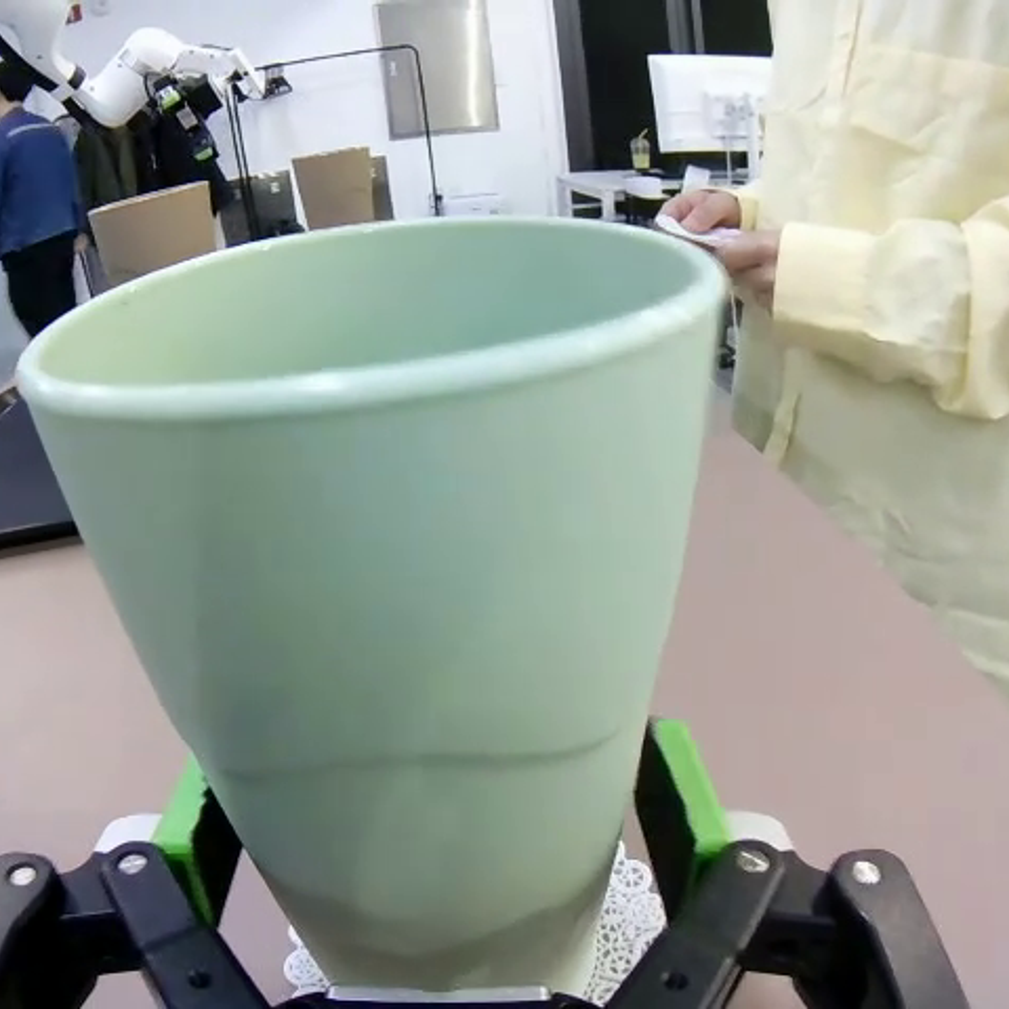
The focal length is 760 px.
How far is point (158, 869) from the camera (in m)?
0.093
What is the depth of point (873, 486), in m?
0.494
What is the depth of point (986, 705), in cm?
20.7
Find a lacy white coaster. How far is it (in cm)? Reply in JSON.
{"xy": [635, 915], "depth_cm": 17.2}
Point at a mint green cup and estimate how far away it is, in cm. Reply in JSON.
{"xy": [377, 467], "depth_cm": 5.6}
